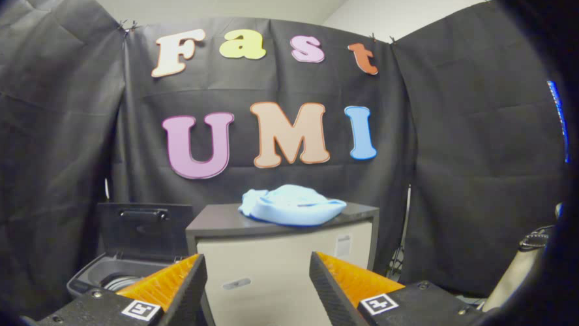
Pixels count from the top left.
**Give the depth of point (232, 259) relative to the camera. Answer in cm.**
The distance between the lens and point (232, 259) is 27.6 centimetres.

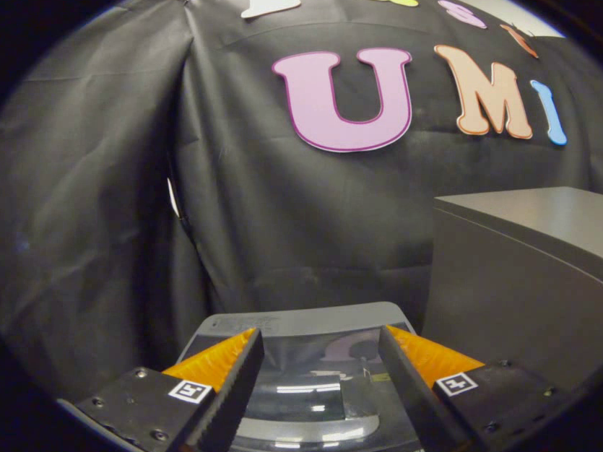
**Give the depth of point (271, 228) relative to the camera. Answer in cm.**
The distance between the lens and point (271, 228) is 48.1 centimetres.

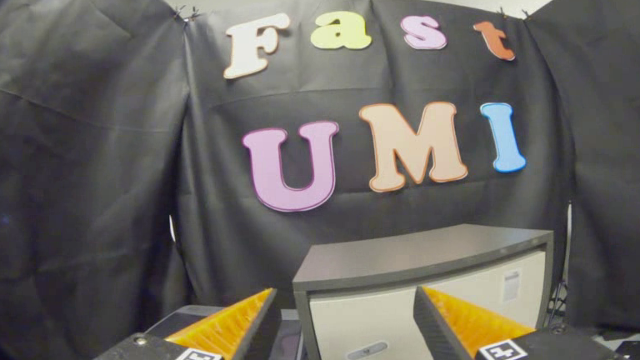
**Give the depth of point (194, 328) relative to the camera. Answer in cm.**
The distance between the lens and point (194, 328) is 8.9 centimetres.

